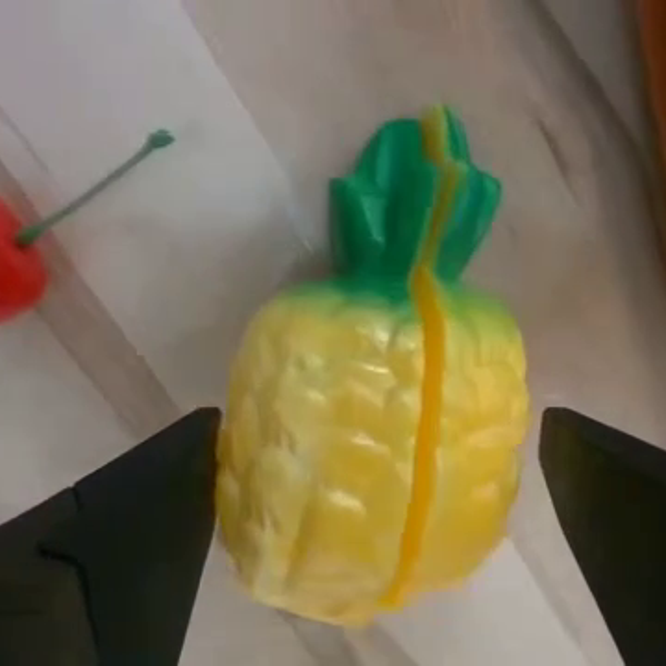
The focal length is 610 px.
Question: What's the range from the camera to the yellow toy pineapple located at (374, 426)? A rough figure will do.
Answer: 81mm

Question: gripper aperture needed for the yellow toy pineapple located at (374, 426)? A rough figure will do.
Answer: 43mm

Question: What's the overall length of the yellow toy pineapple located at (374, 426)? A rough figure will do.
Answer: 79mm

